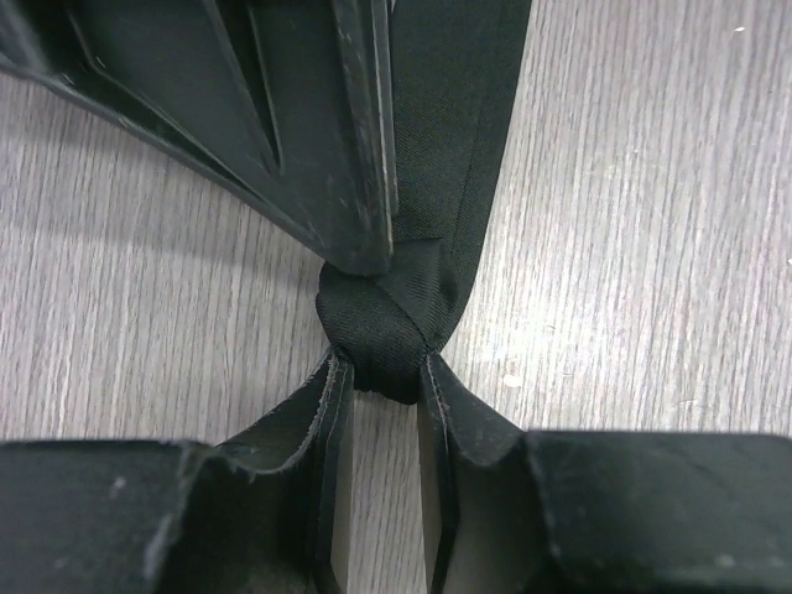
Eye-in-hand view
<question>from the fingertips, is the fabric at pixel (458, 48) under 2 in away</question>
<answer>no</answer>
